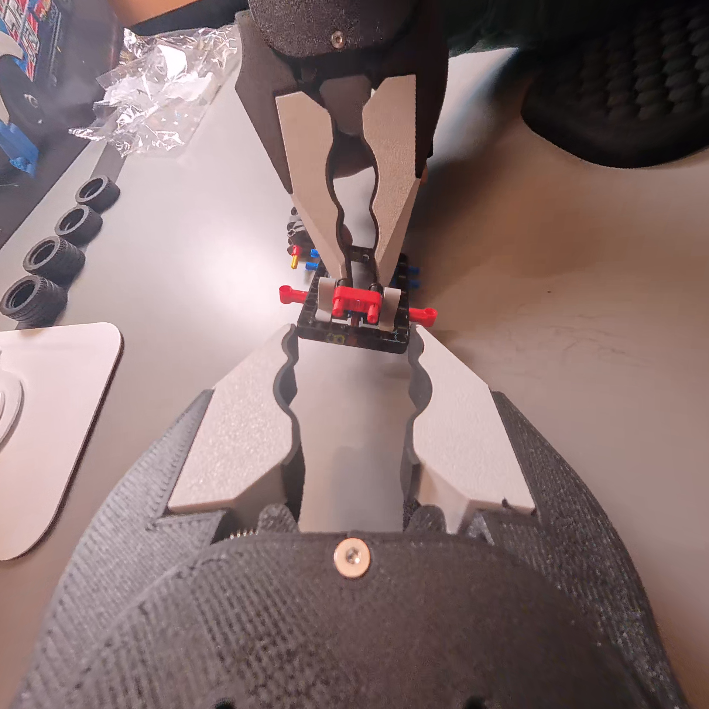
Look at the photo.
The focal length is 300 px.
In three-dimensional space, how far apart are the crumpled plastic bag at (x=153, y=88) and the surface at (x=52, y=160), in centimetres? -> 15.8
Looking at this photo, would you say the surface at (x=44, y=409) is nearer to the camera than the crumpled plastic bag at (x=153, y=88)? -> yes
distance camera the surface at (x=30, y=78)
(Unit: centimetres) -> 34.7
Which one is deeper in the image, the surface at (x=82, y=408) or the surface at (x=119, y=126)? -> surface at (x=119, y=126)
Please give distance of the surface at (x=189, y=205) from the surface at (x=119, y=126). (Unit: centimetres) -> 21.5
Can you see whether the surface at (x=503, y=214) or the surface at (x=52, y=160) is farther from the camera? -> surface at (x=52, y=160)
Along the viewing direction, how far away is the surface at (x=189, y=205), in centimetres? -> 29.7
